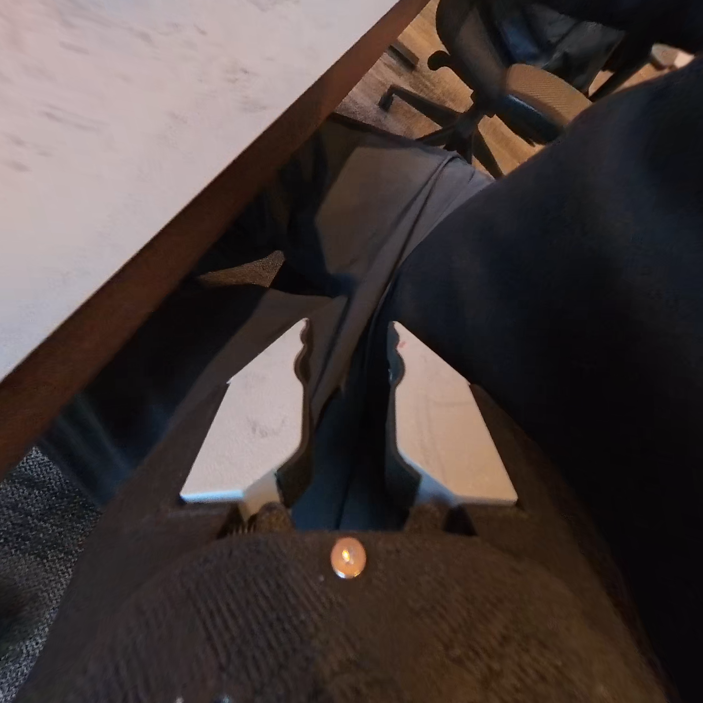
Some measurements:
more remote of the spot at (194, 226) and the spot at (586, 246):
the spot at (586, 246)
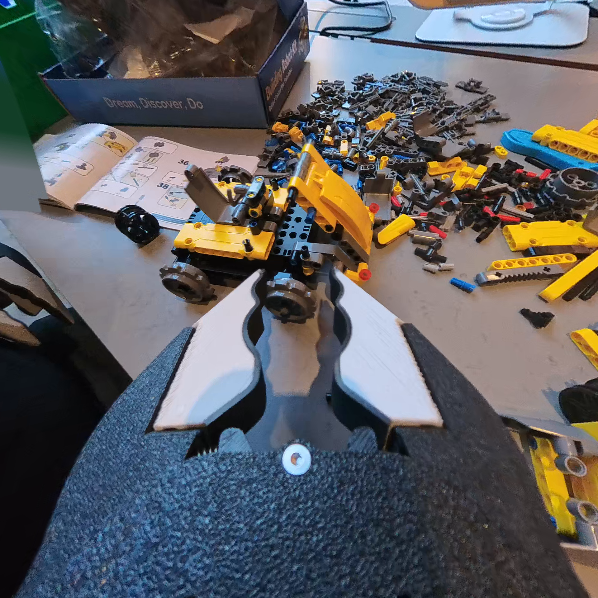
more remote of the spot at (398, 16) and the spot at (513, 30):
the spot at (398, 16)
